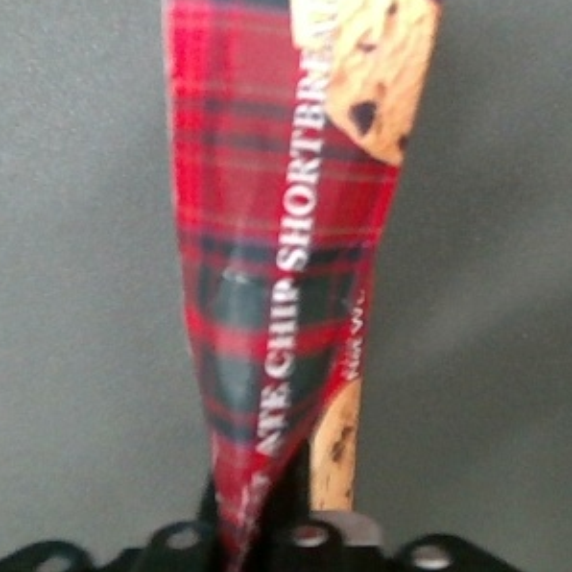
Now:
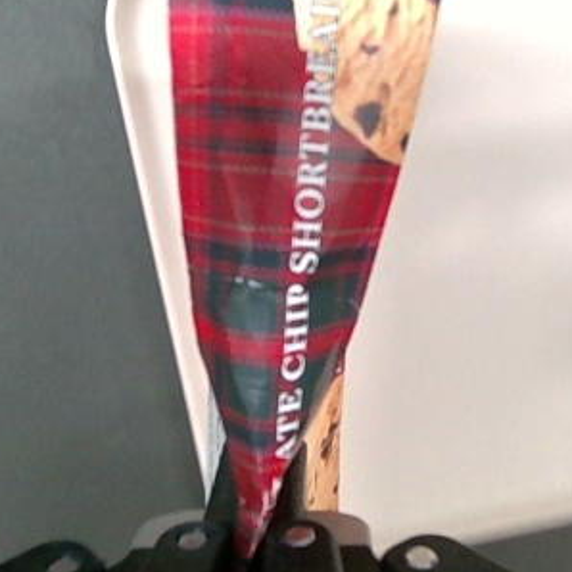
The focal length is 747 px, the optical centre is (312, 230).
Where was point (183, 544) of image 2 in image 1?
on the gripper
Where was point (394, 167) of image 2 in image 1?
moved
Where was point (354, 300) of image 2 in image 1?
moved
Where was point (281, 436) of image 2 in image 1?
moved
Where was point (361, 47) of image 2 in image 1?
moved
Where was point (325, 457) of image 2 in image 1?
moved
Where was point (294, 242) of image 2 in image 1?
moved
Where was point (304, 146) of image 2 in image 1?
moved
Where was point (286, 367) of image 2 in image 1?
moved
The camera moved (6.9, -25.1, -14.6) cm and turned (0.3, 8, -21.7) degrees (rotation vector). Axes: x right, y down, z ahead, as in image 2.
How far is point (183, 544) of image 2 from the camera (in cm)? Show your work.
Same point in image 1: it moves with the camera, so can't triangulate
Estimated depth ≈ 11.4 cm
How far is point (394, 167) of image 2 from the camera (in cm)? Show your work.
Same point in image 1: it moved, so can't triangulate
Estimated depth ≈ 11.6 cm
